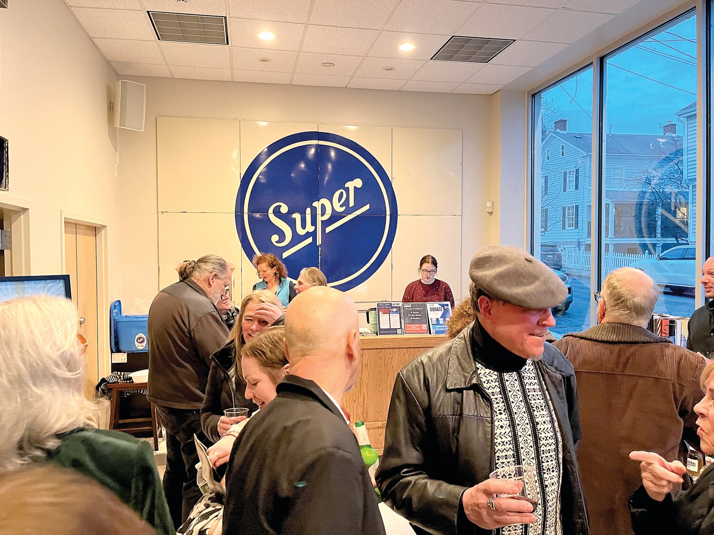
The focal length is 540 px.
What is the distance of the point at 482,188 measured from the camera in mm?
7578

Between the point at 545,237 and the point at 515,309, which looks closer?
the point at 515,309

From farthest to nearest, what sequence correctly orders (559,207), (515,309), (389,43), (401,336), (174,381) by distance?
(559,207)
(389,43)
(401,336)
(174,381)
(515,309)

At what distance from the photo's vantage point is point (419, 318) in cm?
474

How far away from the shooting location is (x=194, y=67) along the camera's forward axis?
616 cm

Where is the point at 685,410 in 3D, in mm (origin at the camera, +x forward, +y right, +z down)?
(2143, 1293, 562)

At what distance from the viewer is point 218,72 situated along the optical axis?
6.35 meters

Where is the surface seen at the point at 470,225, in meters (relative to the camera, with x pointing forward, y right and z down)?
(7.52, 1.57, -0.58)

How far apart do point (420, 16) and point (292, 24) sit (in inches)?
45.4

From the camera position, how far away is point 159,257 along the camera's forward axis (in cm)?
659

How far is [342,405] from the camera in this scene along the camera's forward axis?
4.40 meters

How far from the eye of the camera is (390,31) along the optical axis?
5.12 m

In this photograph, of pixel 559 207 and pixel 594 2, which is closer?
pixel 594 2

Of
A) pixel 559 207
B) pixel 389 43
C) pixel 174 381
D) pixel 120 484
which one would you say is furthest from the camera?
pixel 559 207

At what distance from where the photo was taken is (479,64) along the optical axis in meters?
6.13

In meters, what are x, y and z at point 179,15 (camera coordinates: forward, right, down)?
(4.75, -1.55, -2.20)

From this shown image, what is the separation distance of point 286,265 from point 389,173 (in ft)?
5.98

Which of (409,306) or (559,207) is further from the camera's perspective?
(559,207)

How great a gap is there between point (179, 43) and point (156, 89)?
4.33 ft

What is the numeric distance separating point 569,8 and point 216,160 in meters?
4.19

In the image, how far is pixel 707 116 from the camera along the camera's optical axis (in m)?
4.69

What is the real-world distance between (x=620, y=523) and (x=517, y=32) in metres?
4.47

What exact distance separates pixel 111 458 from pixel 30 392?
0.71 feet
